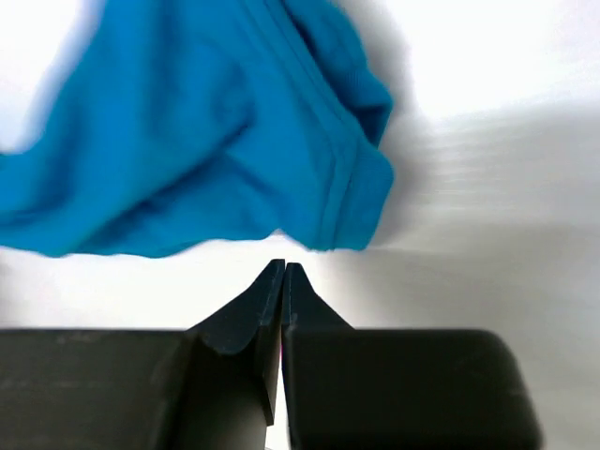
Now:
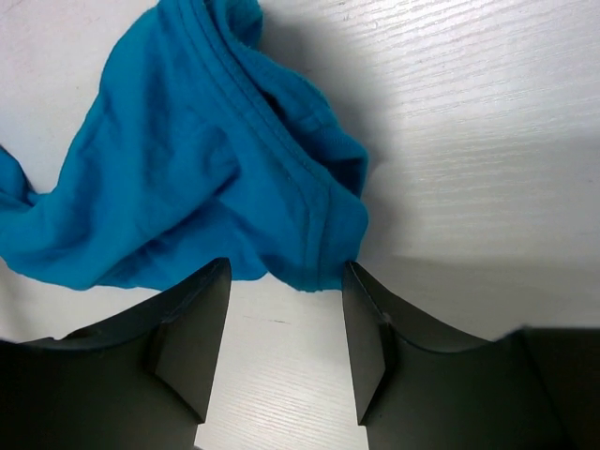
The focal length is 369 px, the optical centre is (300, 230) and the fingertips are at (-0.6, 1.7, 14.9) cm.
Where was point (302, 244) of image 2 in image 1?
[323, 199]
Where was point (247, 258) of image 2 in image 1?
[254, 216]
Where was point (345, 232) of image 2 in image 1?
[370, 187]
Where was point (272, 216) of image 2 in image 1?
[290, 166]
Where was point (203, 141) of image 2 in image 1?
[219, 80]
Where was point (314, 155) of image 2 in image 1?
[342, 99]
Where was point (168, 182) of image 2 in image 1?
[173, 130]
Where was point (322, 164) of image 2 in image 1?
[350, 110]
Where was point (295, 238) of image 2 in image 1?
[316, 193]
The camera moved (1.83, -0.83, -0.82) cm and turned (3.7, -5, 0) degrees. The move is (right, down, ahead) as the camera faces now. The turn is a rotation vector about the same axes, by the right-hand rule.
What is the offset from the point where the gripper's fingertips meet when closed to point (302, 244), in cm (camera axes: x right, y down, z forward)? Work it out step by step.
Match in image 1: (323, 199)
Lens distortion: small
Without the rotation = (323, 199) rotated by (-3.7, 5, 0) degrees = (355, 223)
Shift in x = 355 - 302 = 53 px
Pixels from centre = 355 - 300 = 55 px
Depth = (focal length * move right - pixels from centre * move ahead) / shift = (369 * 1.83 - 55 * (-0.82)) / 53 = (675.27 - (-45.1)) / 53 = 720.37 / 53 = 13.6 cm
Right of the camera = (x - centre x) * depth / focal length = (302 - 300) * 13.6 / 369 = 0.1 cm
Down from the camera = (y - centre y) * depth / focal length = (244 - 230) * 13.6 / 369 = 0.5 cm
Offset = (right, down, depth) - fingertips = (0.1, 0.5, 13.6) - (-0.6, 1.7, 14.9) = (0.7, -1.2, -1.3) cm
Would closing now pinch that exact spot? maybe
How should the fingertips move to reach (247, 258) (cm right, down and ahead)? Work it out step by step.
Match in image 1: (254, 216)
Lens distortion: small
Without the rotation = (254, 216) rotated by (-3.7, 5, 0) degrees = (286, 240)
Shift in x = 286 - 247 = 39 px
Pixels from centre = 286 - 300 = -14 px
Depth = (focal length * move right - pixels from centre * move ahead) / shift = (369 * 1.83 - (-14) * (-0.82)) / 39 = (675.27 - 11.48) / 39 = 663.79 / 39 = 17.0 cm
Right of the camera = (x - centre x) * depth / focal length = (247 - 300) * 17.0 / 369 = -2.4 cm
Down from the camera = (y - centre y) * depth / focal length = (258 - 230) * 17.0 / 369 = 1.3 cm
Offset = (right, down, depth) - fingertips = (-2.4, 1.3, 17.0) - (-0.6, 1.7, 14.9) = (-1.8, -0.4, 2.1) cm
Would closing now pinch that exact spot? no
